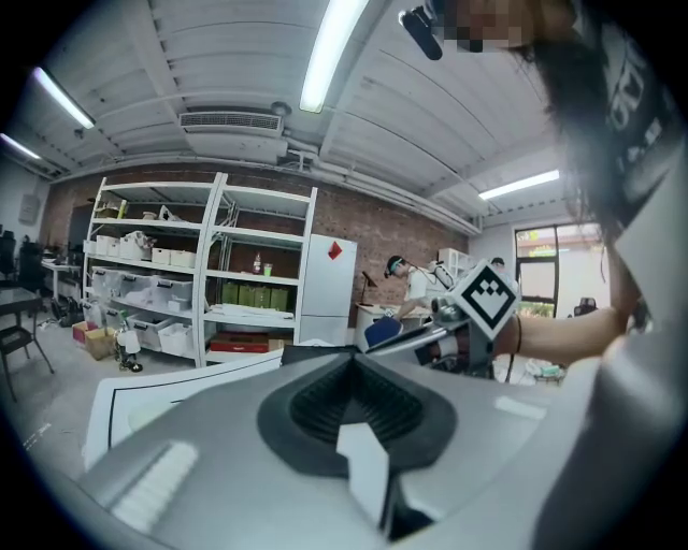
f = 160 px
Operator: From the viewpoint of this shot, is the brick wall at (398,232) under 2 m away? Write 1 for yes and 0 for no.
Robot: 0
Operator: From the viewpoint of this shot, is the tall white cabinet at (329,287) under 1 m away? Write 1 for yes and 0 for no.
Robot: 0
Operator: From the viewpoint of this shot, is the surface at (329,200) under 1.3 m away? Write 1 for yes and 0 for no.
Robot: 0
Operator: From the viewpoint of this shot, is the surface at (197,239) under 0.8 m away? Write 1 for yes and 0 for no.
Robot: 0
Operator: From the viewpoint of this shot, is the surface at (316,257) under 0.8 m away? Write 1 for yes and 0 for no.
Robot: 0
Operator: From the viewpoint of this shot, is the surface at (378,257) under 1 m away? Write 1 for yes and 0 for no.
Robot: 0
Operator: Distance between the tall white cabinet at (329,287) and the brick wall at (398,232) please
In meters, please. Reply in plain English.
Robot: As the crow flies, the tall white cabinet at (329,287) to the brick wall at (398,232) is 1.75 m.
